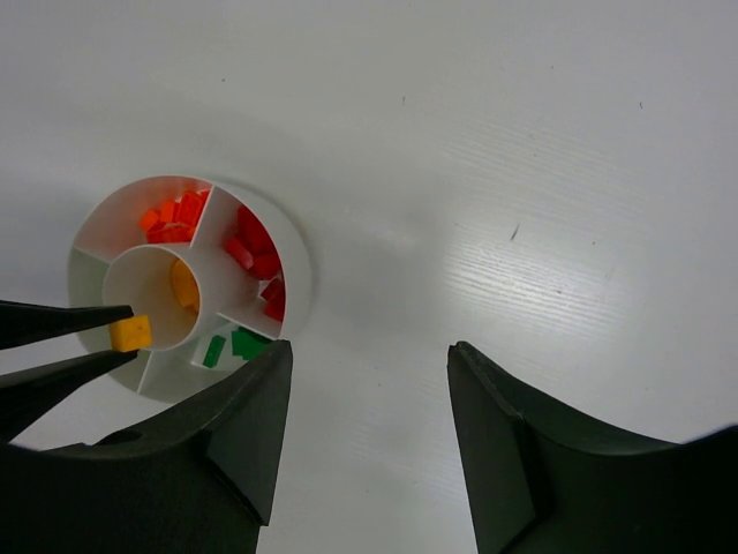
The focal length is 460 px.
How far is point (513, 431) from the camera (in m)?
0.079
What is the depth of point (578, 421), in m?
0.081
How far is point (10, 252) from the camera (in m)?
0.392
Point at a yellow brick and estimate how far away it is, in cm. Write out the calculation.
Position in the image: (129, 335)
Edge pixels: (128, 318), (133, 350)
Span in the image = sqrt((133 - 128)^2 + (350 - 318)^2) = 32 px
Physical span ≈ 1.6 cm
Distance from the camera = focal length * physical span / span in the image = 460 * 1.6 / 32 = 23.0 cm
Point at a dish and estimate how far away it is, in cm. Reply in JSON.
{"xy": [296, 302], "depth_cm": 30.4}
